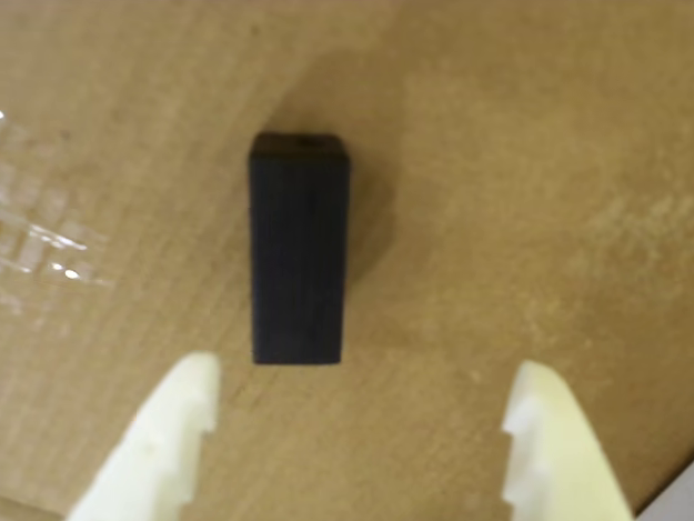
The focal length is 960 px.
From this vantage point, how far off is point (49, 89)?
18.0 cm.
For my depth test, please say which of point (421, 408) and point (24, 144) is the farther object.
Point (421, 408).
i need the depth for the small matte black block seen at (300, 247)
17.0 cm.
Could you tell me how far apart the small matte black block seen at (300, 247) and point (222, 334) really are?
3.7 cm.
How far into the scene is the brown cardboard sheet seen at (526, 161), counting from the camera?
19.3 cm.
